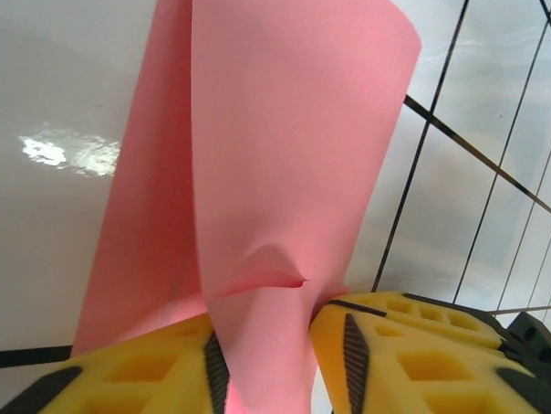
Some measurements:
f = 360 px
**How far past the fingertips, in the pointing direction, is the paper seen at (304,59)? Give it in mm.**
47

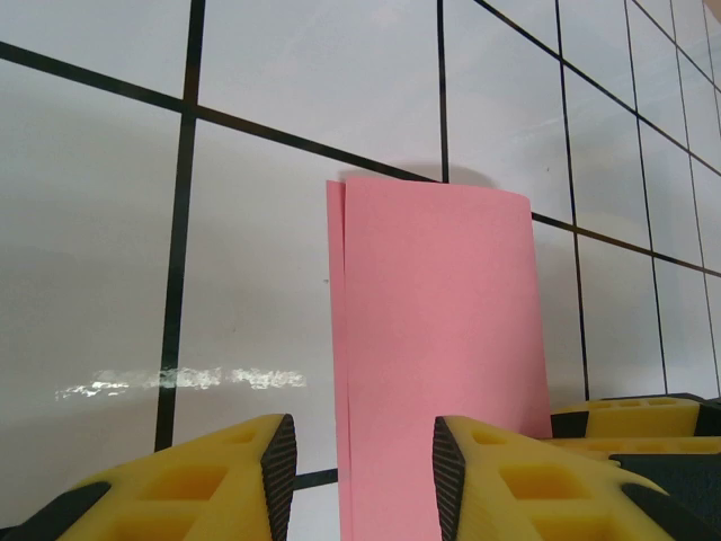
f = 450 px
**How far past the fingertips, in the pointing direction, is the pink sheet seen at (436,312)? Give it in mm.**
73

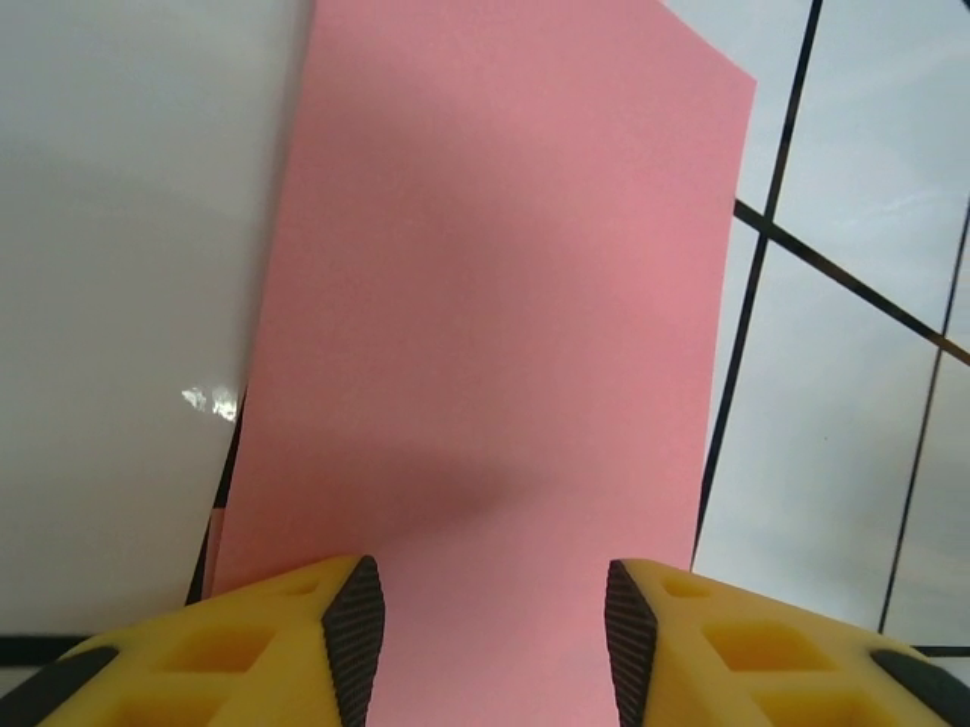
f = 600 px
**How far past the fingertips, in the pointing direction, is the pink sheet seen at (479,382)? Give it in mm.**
22

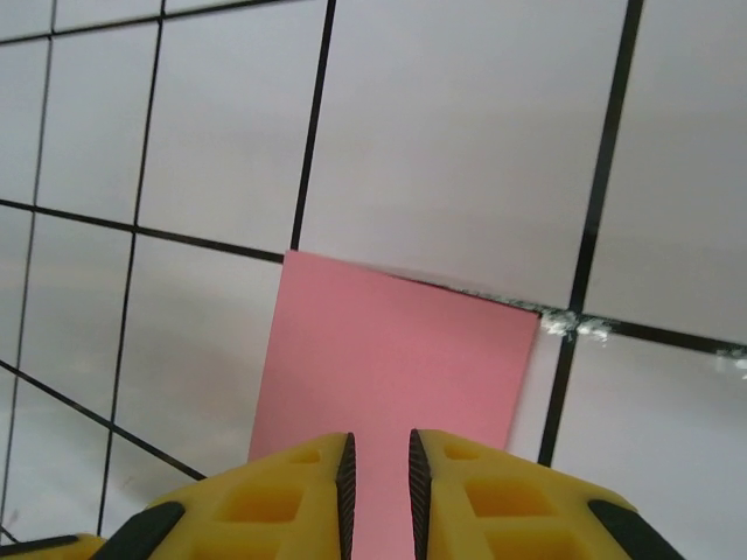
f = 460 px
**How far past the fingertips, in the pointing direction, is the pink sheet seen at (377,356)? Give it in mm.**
61

